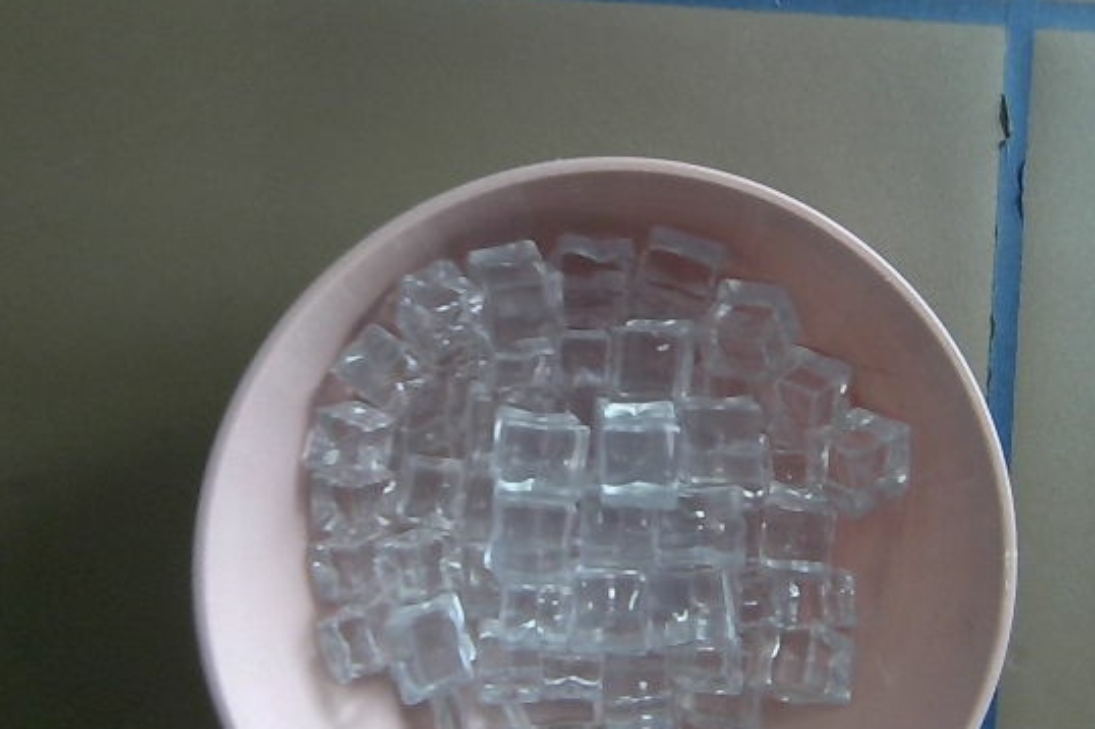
Could a parallel gripper set to 1.1 cm close around the ice at (428,640)?
A. No
B. Yes
A

